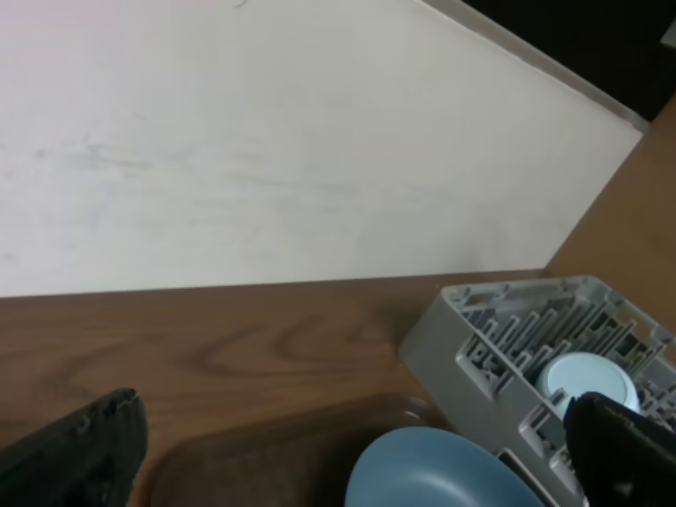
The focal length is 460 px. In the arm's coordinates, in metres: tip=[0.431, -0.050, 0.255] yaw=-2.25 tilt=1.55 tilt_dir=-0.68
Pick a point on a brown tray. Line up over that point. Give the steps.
Brown tray: pixel (276, 464)
Where the gripper would land: below the picture
Offset right in the picture: about 0.042 m
Offset up in the picture: about 0.188 m
Picture right, in the arm's axes = (cos(yaw), sin(yaw)) = (cos(-2.25), sin(-2.25)) = (-0.628, -0.778)
Picture up, in the arm's axes = (-sin(yaw), cos(yaw)) = (0.778, -0.628)
Move = offset right * picture right + offset up * picture up = 0.042 * (-0.628, -0.778) + 0.188 * (0.778, -0.628) = (0.120, -0.151) m
New position = tip + move = (0.431, -0.050) + (0.120, -0.151) = (0.551, -0.201) m
Distance to move = sqrt(0.120^2 + (-0.151)^2) = 0.193 m
Lined up to begin with (within 0.02 m)? 0.193 >= 0.02, so no
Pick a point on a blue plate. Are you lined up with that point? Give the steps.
Blue plate: pixel (424, 469)
Where the gripper would land: below the picture
Offset right in the picture: about 0.170 m
Offset up in the picture: about 0.207 m
Picture right, in the arm's axes = (cos(yaw), sin(yaw)) = (cos(-2.25), sin(-2.25)) = (-0.628, -0.778)
Picture up, in the arm's axes = (-sin(yaw), cos(yaw)) = (0.778, -0.628)
Move = offset right * picture right + offset up * picture up = 0.170 * (-0.628, -0.778) + 0.207 * (0.778, -0.628) = (0.054, -0.262) m
New position = tip + move = (0.431, -0.050) + (0.054, -0.262) = (0.485, -0.312) m
Distance to move = sqrt(0.054^2 + (-0.262)^2) = 0.268 m
Lined up (within 0.02 m)? 0.268 >= 0.02, so no
